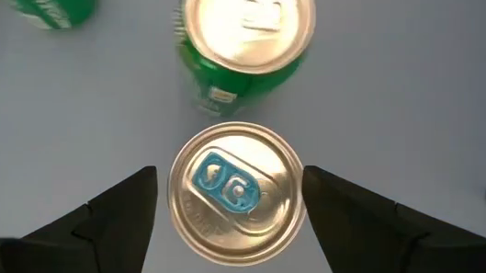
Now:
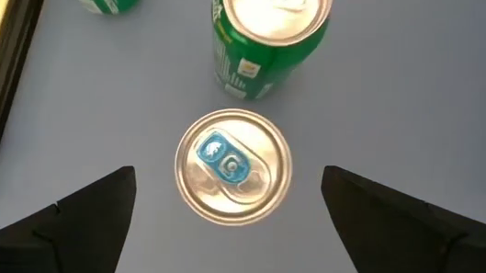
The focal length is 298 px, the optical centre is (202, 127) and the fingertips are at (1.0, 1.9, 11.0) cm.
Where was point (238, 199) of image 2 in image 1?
[251, 231]
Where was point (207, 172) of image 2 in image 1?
[208, 203]
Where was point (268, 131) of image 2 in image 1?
[272, 143]
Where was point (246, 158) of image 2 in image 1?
[253, 179]
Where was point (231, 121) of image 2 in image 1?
[227, 138]
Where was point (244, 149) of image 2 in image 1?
[249, 168]
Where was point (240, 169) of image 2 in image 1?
[248, 193]
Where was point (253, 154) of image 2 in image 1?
[260, 173]
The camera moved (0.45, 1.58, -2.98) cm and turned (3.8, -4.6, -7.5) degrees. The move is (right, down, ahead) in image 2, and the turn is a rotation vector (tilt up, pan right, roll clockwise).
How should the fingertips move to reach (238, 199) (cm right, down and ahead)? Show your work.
Same point in image 1: (251, 231)
Lens distortion: small
Without the rotation = (251, 231) rotated by (-3.8, 4.6, 7.5) degrees = (262, 263)
Parallax in y = 263 − 199 = 64 px
Pixels from centre = 263 − 127 = 136 px
Depth = (focal length × move down − pixels from centre × move ahead) ÷ parallax = (298 × 1.58 − 136 × (-2.98)) ÷ 64 = (470.84 − (-405.28)) ÷ 64 = 876.12 ÷ 64 = 13.7 cm
Right of the camera = (x − centre x) × depth ÷ focal length = (238 − 202) × 13.7 ÷ 298 = 1.7 cm
Down from the camera = (y − centre y) × depth ÷ focal length = (199 − 127) × 13.7 ÷ 298 = 3.3 cm
Offset = (right, down, depth) − fingertips = (1.7, 3.3, 13.7) − (1.0, 1.9, 11.0) = (0.7, 1.4, 2.7) cm
Is that point where the fingertips would close? no
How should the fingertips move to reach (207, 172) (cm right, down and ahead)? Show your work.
Same point in image 1: (208, 203)
Lens distortion: small
Without the rotation = (208, 203) rotated by (-3.8, 4.6, 7.5) degrees = (221, 226)
Parallax in y = 226 − 172 = 54 px
Pixels from centre = 226 − 127 = 99 px
Depth = (focal length × move down − pixels from centre × move ahead) ÷ parallax = (298 × 1.58 − 99 × (-2.98)) ÷ 54 = (470.84 − (-295.02)) ÷ 54 = 765.86 ÷ 54 = 14.2 cm
Right of the camera = (x − centre x) × depth ÷ focal length = (207 − 202) × 14.2 ÷ 298 = 0.2 cm
Down from the camera = (y − centre y) × depth ÷ focal length = (172 − 127) × 14.2 ÷ 298 = 2.1 cm
Offset = (right, down, depth) − fingertips = (0.2, 2.1, 14.2) − (1.0, 1.9, 11.0) = (-0.8, 0.2, 3.2) cm
Is that point where the fingertips would close? no
